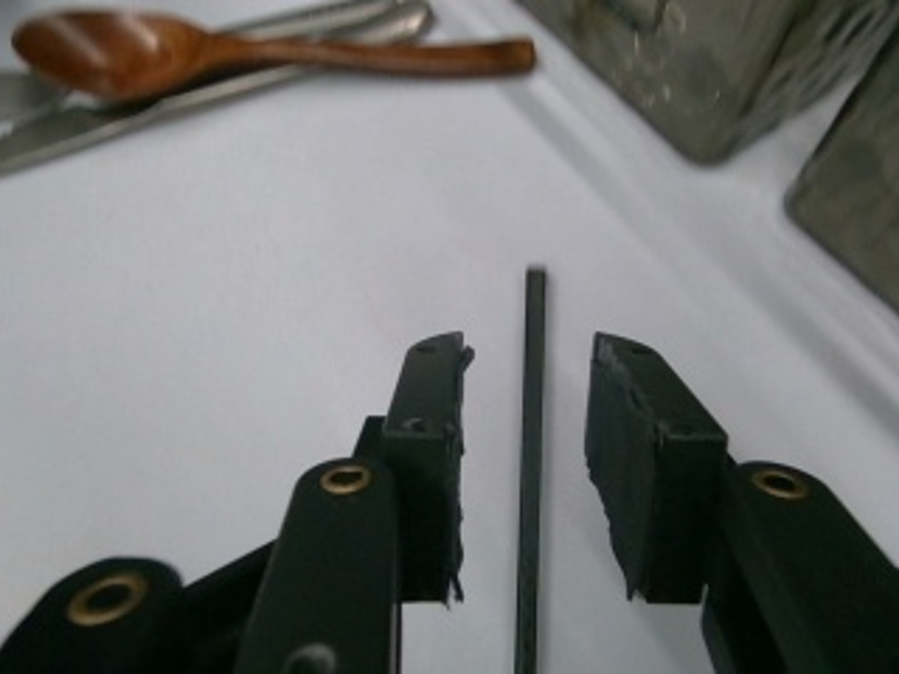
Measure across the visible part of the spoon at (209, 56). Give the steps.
Physical span ≈ 17.9 cm
Endpoints: (23, 56), (535, 56)
Span in the image = 535 - 23 = 512 px
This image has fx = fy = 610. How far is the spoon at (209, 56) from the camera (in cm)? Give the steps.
Depth = focal length · physical span / span in the image = 610 · 17.9 / 512 = 21.3 cm
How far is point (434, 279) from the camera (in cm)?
19.3
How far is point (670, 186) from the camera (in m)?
0.199
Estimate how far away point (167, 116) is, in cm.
22.7
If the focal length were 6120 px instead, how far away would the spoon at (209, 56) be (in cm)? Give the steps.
Depth = focal length · physical span / span in the image = 6120 · 17.9 / 512 = 214.0 cm
